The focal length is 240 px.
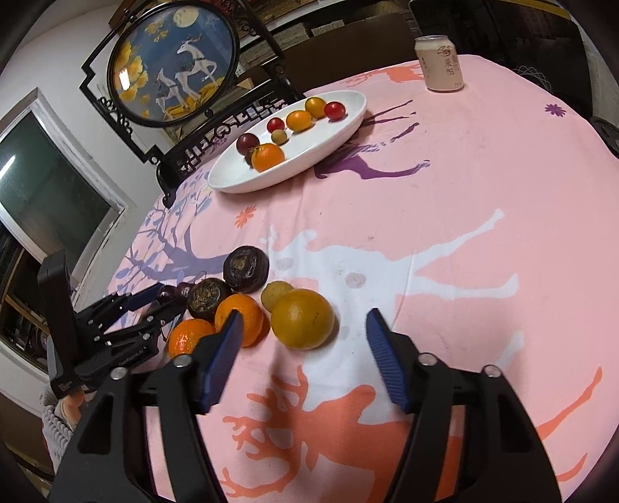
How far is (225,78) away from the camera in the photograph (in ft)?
1.24

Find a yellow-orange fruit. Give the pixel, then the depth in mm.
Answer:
(302, 319), 124 mm

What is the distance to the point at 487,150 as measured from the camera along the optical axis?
157 mm

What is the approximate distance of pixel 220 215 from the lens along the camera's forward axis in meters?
0.30

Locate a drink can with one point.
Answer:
(439, 63)

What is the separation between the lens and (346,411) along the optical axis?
10.6cm

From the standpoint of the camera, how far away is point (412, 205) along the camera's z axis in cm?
16.8

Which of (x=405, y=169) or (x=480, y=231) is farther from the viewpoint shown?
(x=405, y=169)

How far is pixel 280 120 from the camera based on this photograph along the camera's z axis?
14.44 inches

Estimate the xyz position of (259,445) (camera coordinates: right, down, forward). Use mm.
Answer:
(-29, 121, 111)

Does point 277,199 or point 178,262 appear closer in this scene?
point 277,199

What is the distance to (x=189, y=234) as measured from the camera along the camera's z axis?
31.0 centimetres

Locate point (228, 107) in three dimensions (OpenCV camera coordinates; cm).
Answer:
(-16.7, -31.1, 42.2)

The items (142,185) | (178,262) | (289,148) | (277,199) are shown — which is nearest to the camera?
(277,199)

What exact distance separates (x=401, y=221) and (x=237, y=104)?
0.45 metres

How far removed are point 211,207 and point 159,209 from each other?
0.30 m

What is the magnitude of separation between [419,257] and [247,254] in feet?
0.43

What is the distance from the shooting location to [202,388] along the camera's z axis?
0.07m

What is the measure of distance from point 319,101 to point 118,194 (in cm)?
134.9
